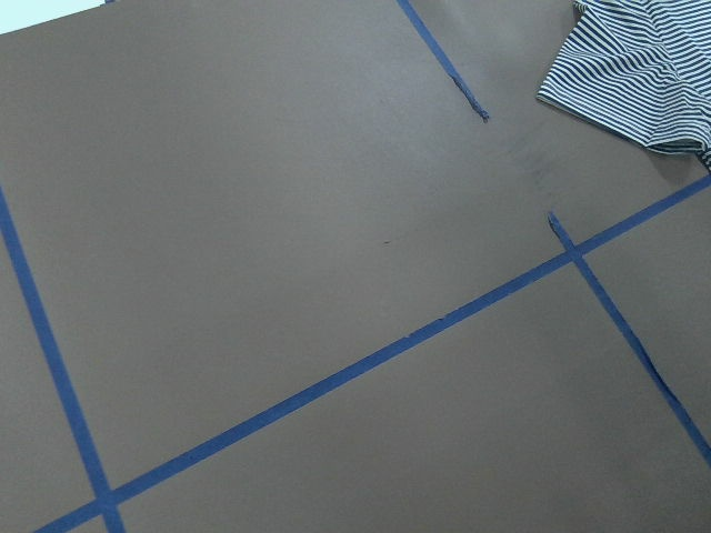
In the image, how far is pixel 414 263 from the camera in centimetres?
42.7

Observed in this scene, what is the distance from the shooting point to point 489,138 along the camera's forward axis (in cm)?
47.8

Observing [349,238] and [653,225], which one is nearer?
[349,238]

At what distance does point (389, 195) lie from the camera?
0.445 m

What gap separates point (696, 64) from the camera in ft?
1.772

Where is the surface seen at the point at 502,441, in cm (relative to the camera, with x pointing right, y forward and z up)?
(11.0, 38.8, -12.9)

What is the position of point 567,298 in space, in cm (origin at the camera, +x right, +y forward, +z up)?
(17.7, 43.4, -2.4)

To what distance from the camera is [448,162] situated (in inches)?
18.25

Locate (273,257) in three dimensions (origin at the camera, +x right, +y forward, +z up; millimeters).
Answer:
(-66, 413, 10)

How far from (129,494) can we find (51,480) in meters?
0.052

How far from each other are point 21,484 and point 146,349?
4.51 inches

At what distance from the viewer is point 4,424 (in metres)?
0.350

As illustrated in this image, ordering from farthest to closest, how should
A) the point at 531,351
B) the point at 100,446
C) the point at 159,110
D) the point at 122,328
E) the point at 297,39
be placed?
the point at 297,39 → the point at 159,110 → the point at 531,351 → the point at 122,328 → the point at 100,446

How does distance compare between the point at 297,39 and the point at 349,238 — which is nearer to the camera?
the point at 349,238

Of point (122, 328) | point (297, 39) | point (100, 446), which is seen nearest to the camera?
point (100, 446)

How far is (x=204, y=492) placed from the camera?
35.2 centimetres

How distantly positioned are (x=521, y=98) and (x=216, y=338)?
1.180ft

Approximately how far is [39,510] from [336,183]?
12.51 inches

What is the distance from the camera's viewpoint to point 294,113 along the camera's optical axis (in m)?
0.461

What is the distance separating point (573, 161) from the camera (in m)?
0.481

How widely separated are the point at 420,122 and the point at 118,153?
0.862 feet

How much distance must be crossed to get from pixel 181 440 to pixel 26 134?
280mm

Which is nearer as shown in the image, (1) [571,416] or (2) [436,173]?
(1) [571,416]
